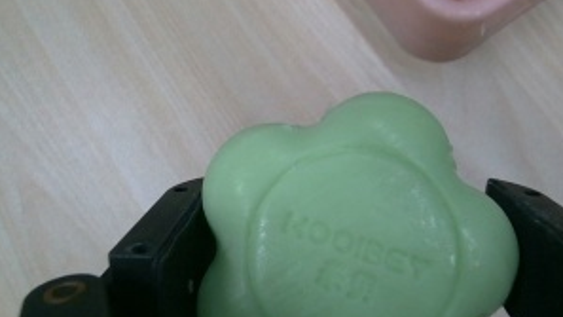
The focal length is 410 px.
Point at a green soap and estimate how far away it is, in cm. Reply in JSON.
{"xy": [366, 262], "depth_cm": 6.9}
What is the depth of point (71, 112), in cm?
17.8
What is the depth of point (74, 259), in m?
0.170
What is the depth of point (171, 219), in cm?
7.6
